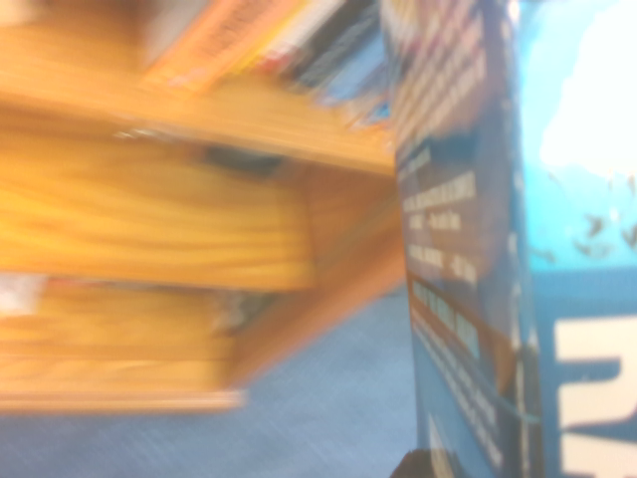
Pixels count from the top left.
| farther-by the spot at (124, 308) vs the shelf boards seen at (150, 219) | 33.5 cm |
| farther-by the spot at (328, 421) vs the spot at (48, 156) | 53.3 cm |
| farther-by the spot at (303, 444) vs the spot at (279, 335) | 24.7 cm |
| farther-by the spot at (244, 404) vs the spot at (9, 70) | 76.3 cm |
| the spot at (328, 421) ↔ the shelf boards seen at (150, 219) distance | 68.0 cm |
